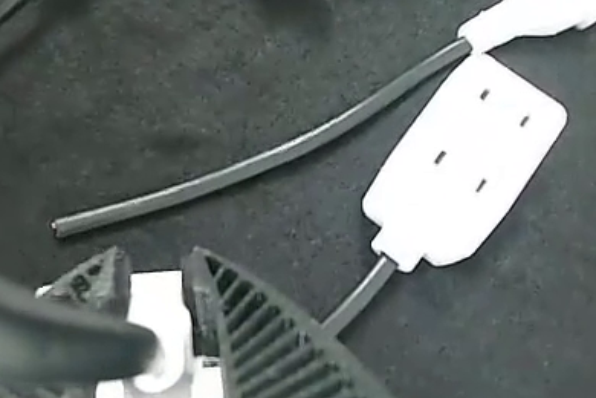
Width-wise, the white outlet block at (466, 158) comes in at 3.1 cm.
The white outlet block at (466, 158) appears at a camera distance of 17.0 cm.
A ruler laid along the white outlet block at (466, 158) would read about 5.6 cm.
